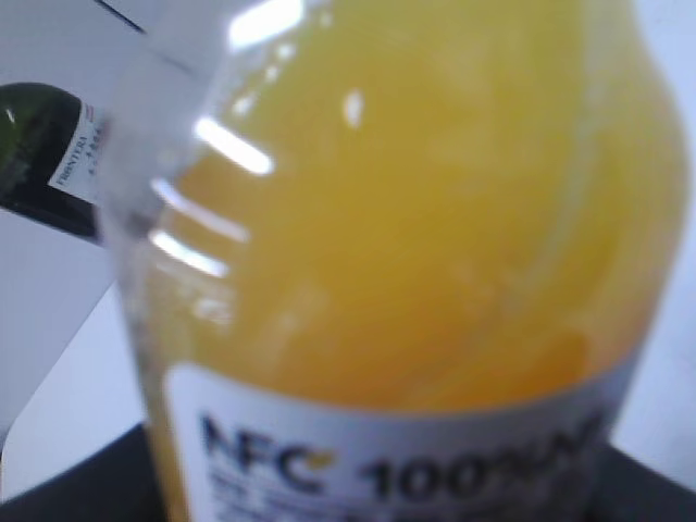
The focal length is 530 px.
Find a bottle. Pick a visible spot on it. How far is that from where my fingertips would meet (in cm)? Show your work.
Where the fingertips would meet: pixel (358, 384), depth ≈ 12.0 cm
Bottle: pixel (49, 129), depth ≈ 22.9 cm
Forward = object depth − fingertip depth = 22.9 − 12.0 = 10.9 cm
Right of the fingertips ≈ -12.9 cm
Down from the fingertips ≈ -8.0 cm
Straight-line distance = √(forward² + right² + down²) = √(10.9² + (-12.9)² + (-8.0)²) = 18.7 cm
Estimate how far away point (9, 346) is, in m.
0.456
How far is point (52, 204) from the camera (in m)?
0.237
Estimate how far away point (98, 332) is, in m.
0.450
